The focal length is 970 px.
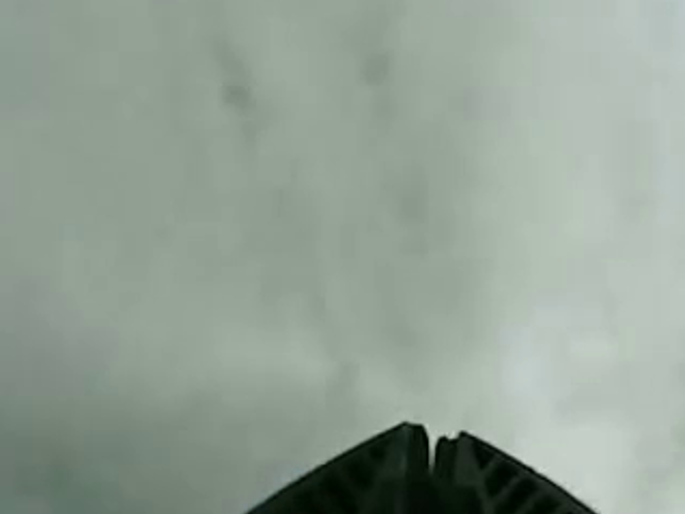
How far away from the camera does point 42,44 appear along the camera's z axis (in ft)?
0.510

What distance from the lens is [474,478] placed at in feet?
0.396

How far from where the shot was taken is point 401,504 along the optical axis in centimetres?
12.4

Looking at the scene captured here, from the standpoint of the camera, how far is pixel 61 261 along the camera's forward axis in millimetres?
165

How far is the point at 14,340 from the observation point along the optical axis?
0.554ft

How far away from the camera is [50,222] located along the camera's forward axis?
0.163 meters

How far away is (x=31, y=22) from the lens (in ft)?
0.507

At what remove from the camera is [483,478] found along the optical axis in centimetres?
12.0

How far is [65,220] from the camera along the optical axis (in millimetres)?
163
